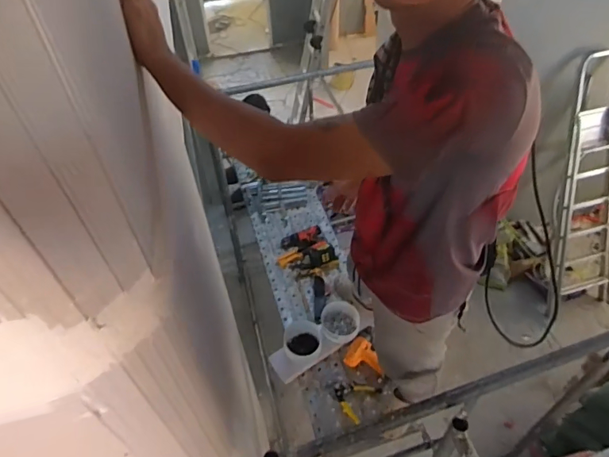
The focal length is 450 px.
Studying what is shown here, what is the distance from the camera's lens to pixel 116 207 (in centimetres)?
43.4

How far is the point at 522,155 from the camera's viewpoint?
25.33 inches

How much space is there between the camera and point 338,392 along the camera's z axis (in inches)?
67.33

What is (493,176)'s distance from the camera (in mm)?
660

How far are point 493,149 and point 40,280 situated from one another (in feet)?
1.793

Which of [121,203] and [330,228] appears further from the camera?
[330,228]

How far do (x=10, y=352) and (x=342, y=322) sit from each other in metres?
1.456

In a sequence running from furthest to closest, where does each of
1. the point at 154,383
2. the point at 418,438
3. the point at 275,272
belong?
the point at 275,272, the point at 418,438, the point at 154,383

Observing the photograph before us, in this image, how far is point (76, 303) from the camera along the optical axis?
1.469ft

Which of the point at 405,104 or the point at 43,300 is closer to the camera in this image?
the point at 43,300

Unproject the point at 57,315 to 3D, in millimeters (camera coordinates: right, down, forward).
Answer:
(-244, 86, 445)

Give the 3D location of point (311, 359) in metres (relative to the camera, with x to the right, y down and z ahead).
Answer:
(0.028, 0.498, 1.729)

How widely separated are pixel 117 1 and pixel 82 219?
0.376 m

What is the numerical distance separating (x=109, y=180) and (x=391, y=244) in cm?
57.9

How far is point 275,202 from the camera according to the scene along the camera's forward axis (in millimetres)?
2389

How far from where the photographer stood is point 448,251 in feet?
2.582

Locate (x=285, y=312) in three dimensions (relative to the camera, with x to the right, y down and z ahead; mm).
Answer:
(-82, 365, 1953)

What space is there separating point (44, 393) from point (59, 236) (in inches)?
10.79

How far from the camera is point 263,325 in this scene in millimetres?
2373

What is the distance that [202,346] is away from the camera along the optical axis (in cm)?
78.8

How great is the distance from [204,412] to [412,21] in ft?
2.412

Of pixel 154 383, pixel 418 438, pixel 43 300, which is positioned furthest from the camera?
pixel 418 438
